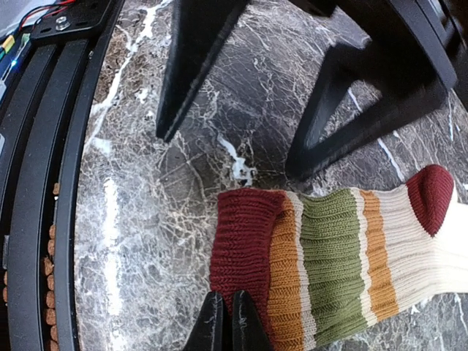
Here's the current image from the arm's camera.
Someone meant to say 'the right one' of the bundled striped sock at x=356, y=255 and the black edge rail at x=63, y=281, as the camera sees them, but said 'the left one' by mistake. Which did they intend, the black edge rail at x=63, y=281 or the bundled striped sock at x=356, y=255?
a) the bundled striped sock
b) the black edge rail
a)
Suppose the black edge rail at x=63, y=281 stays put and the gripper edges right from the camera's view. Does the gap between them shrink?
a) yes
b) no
b)
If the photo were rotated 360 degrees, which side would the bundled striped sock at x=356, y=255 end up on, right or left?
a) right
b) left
a)
